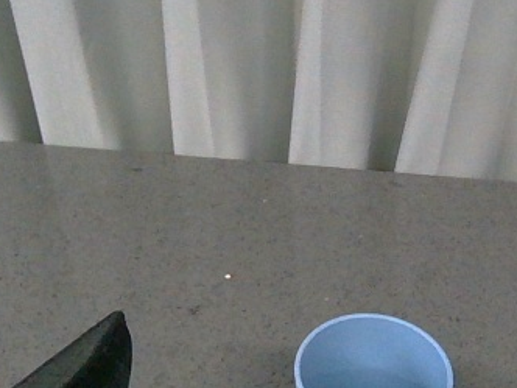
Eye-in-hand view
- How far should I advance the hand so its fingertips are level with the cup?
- 18.6 centimeters.
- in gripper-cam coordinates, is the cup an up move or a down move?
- Down.
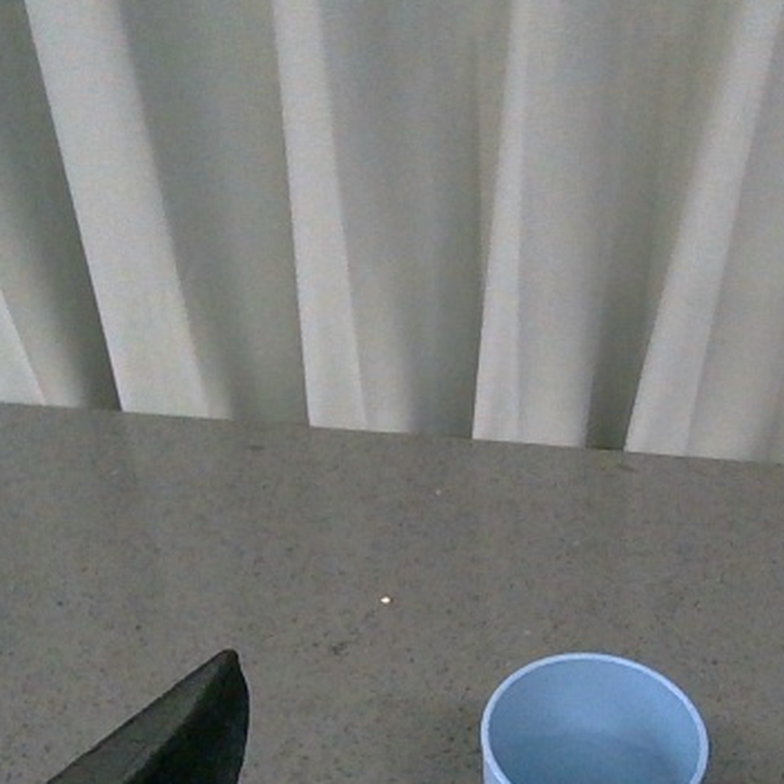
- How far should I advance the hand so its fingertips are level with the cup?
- 18.5 centimeters.
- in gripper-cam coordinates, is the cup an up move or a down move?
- Down.
